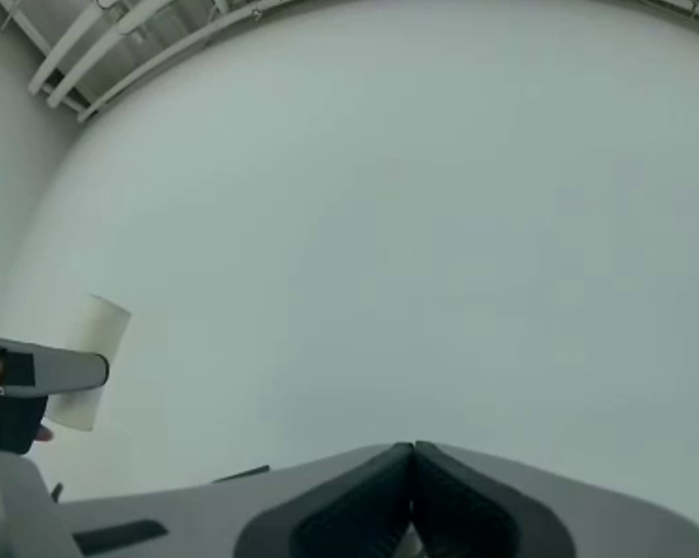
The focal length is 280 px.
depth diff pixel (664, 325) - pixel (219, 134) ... -39.1 cm
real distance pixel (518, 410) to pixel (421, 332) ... 12.2 cm
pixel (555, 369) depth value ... 21.1 cm
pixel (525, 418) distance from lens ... 20.4 cm
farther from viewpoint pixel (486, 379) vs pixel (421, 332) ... Pixel (421, 332)
